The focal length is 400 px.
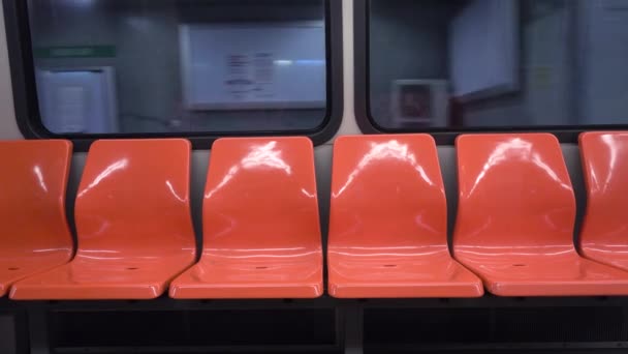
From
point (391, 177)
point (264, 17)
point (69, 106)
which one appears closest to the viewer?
point (391, 177)

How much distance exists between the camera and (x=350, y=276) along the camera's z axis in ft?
4.24

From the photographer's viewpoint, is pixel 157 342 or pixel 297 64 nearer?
pixel 157 342

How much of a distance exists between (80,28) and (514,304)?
98.7 inches

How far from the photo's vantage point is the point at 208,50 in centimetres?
245

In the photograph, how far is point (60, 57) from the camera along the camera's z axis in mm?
2092

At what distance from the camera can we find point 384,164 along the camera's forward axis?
166 centimetres

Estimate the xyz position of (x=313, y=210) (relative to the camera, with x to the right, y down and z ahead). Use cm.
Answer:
(0, 14, 162)

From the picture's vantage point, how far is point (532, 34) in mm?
2064

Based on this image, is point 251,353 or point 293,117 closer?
point 251,353

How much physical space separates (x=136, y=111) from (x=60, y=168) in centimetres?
63

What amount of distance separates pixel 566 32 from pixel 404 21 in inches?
32.6

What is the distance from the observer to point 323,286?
4.31 feet

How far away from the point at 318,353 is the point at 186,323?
62 centimetres

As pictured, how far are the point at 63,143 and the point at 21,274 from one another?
61cm

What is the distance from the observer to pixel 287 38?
2422mm

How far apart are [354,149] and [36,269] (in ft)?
4.31

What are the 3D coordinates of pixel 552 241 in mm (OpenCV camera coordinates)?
(952, 258, 1603)

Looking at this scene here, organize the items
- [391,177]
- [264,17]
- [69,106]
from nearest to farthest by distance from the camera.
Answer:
1. [391,177]
2. [69,106]
3. [264,17]

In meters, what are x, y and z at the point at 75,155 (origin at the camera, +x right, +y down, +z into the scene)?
(-1.14, -0.10, 1.92)

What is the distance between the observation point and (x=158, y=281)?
129cm

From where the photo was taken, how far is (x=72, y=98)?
6.94 feet

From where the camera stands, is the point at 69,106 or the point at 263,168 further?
the point at 69,106
